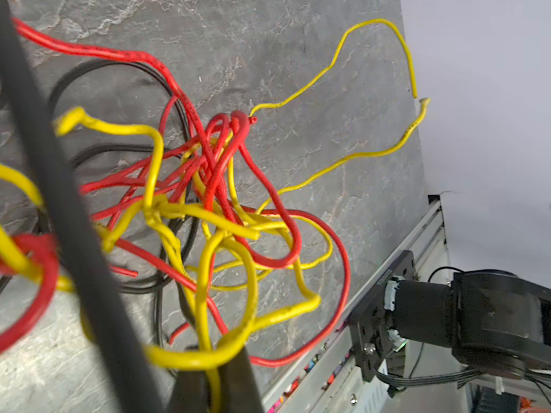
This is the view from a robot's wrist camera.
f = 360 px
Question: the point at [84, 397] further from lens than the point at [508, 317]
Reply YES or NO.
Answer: NO

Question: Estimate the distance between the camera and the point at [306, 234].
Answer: 33.7 cm

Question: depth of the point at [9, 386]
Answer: 14.0 cm

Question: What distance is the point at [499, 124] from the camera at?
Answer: 65.0 cm

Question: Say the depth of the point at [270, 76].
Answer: 30.0 cm

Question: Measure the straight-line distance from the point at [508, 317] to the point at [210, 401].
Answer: 38.1 cm

